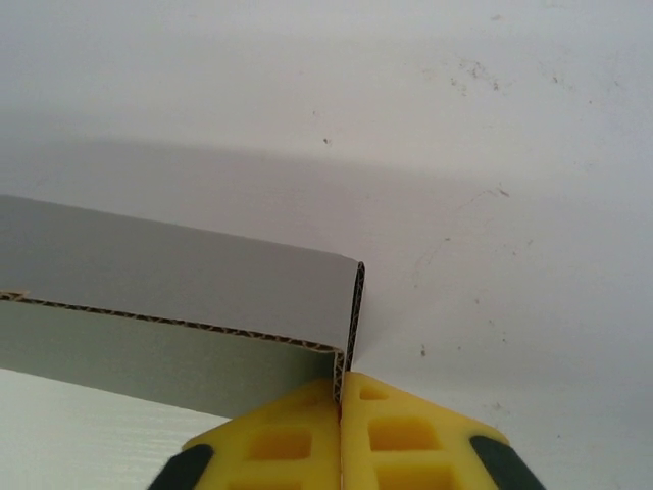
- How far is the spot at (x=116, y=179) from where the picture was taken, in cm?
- 22.8 centimetres
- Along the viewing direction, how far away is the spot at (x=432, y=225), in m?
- 0.210 metres
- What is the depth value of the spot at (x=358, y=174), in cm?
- 22.2 centimetres
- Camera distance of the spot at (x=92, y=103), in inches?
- 9.7 inches
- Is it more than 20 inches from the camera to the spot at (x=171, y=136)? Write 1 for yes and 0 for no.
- 0
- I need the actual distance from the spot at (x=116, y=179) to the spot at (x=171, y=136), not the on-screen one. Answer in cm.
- 4.0 centimetres
